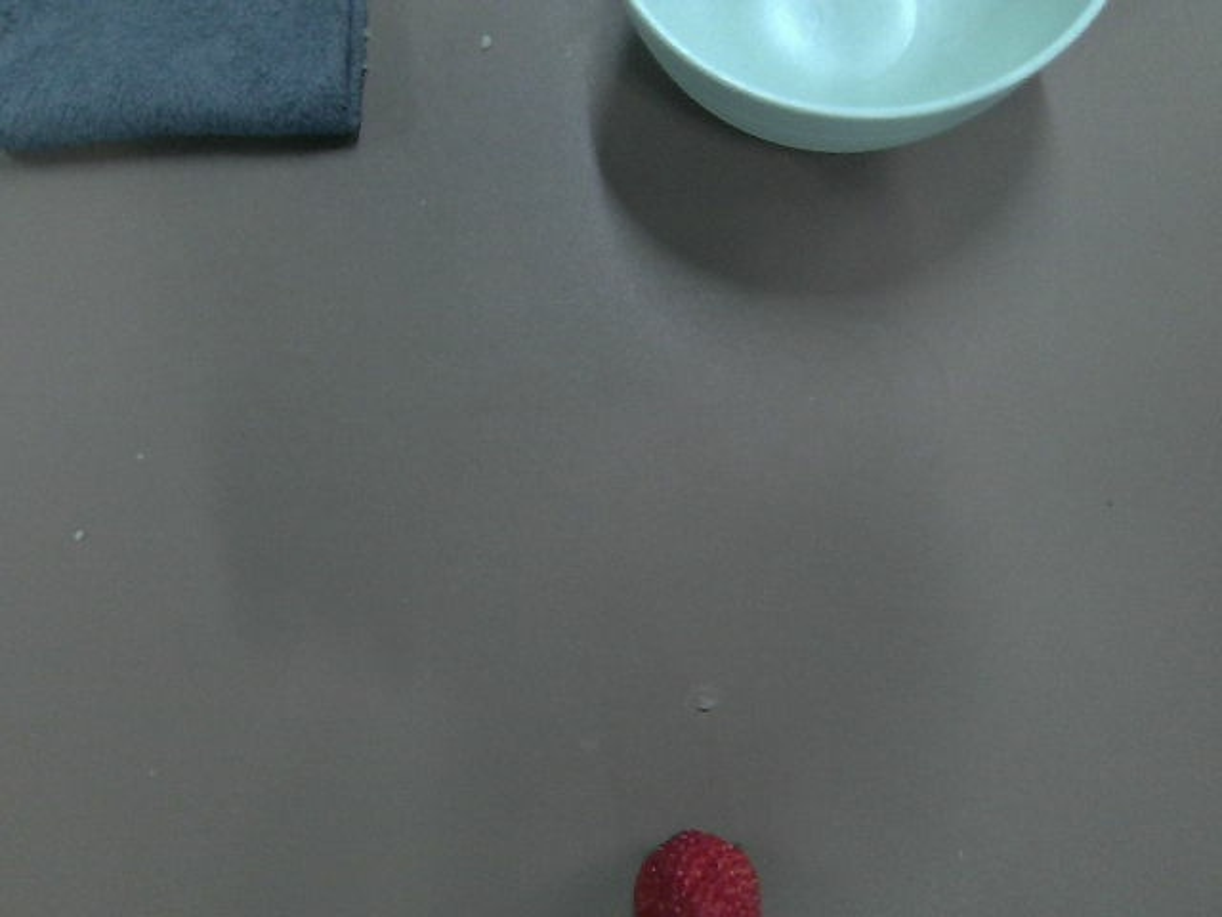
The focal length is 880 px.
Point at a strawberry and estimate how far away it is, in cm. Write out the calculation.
Position in the image: (697, 877)
Endpoints: (638, 874), (755, 874)
Size in the image = 755 − 638 = 117 px
True size ≈ 2.9 cm
Distance from the camera = focal length × true size ÷ size in the image = 880 × 2.9 ÷ 117 = 21.8 cm
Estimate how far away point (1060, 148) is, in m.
0.263
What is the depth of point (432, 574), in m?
0.255
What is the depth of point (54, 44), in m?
0.271
